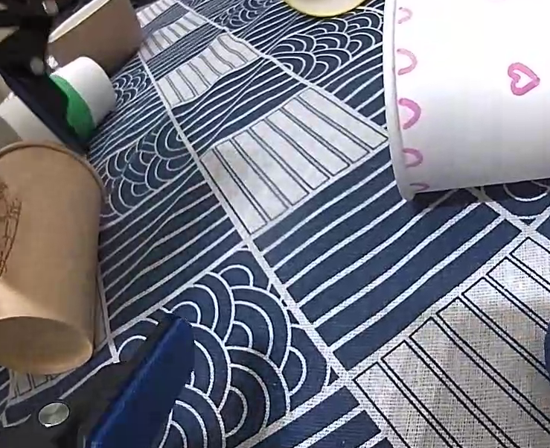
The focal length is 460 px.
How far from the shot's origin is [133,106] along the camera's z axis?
339mm

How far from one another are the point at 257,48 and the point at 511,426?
286 millimetres

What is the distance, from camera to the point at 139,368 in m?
0.095

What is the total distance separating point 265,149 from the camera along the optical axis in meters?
0.222

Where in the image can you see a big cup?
(536,92)

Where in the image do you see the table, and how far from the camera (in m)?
(514, 330), 0.114 m

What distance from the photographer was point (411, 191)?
0.138m

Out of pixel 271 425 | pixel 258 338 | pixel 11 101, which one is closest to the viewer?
pixel 271 425

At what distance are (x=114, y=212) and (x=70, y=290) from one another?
86 millimetres

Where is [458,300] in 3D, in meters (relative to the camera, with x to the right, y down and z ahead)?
(0.054, 0.024, 0.128)

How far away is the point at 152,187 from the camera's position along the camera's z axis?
247 millimetres

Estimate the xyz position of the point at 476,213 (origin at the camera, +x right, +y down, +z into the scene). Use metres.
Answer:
(0.068, -0.003, 0.144)

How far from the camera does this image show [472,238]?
13.9 cm

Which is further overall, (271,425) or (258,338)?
(258,338)

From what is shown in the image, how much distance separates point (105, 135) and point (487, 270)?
0.960ft

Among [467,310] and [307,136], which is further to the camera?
[307,136]

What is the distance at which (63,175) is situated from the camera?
0.186 meters

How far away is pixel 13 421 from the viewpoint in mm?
178

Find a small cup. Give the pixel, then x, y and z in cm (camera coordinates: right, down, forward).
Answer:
[94, 89], at (-14.1, -9.8, 32.0)

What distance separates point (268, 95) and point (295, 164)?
0.068 metres
